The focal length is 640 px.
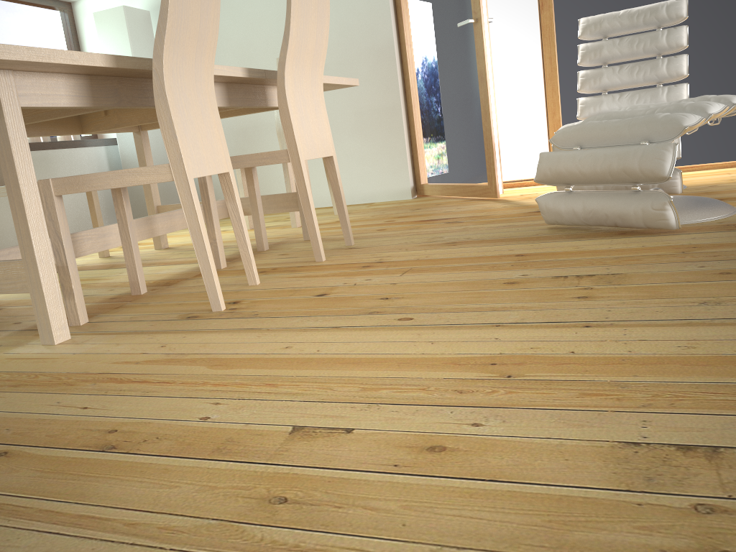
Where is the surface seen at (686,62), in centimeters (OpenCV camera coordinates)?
(168, -102, 335)

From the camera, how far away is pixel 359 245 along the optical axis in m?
2.71

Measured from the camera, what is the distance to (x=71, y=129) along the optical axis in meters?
2.92

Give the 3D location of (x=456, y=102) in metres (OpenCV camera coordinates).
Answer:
(0.54, -0.94, 3.87)

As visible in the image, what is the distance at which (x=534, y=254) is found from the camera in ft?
6.81

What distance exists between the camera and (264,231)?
114 inches

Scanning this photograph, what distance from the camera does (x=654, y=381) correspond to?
101cm

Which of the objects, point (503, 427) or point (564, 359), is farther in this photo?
point (564, 359)

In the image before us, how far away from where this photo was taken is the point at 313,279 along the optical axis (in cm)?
213

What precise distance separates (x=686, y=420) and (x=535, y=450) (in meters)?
0.22

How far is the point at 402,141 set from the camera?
434cm

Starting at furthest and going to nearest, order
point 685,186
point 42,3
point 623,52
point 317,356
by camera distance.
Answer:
1. point 42,3
2. point 623,52
3. point 685,186
4. point 317,356

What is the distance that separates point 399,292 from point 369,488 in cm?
102

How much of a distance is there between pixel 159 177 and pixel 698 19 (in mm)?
3400

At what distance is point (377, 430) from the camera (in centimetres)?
96

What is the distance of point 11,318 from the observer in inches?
83.5

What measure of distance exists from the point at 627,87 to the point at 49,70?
295cm

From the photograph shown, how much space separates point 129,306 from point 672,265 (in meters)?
1.64

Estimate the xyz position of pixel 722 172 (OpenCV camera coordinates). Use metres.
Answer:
(2.04, -0.49, 3.67)

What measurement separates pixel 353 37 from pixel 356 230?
175 cm

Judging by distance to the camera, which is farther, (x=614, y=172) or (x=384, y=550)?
(x=614, y=172)

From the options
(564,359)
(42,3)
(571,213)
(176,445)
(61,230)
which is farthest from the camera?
(42,3)

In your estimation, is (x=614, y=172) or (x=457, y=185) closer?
(x=614, y=172)
